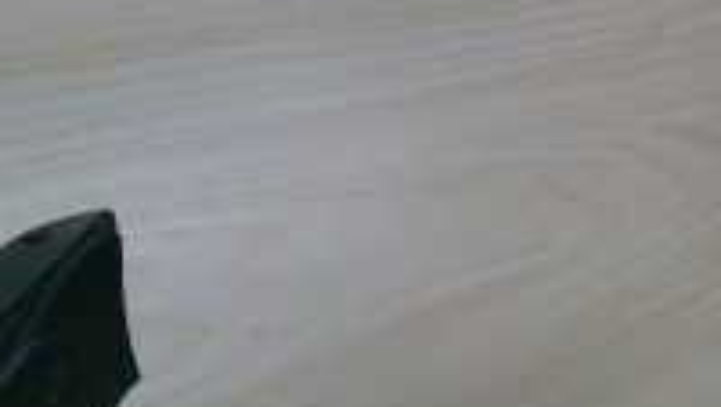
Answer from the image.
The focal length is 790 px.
Query: What's the depth of the spot at 340,23 in this frame (centimeters)?
Result: 24.8 centimetres
Query: If you measured straight from the spot at 340,23 to the spot at 120,12 with a ruler, what would you get (centimeters)?
Result: 6.7 centimetres
Query: In this image, which is closer: the spot at 261,325 or the spot at 697,131?
Result: the spot at 261,325
Query: Taking 30 centimetres as the threshold, is the spot at 164,145 beyond it from the camera? Return a boolean.
Result: false
Query: Estimate how far from the lens the spot at 488,232 is. Use centimeters.
Result: 24.6 centimetres
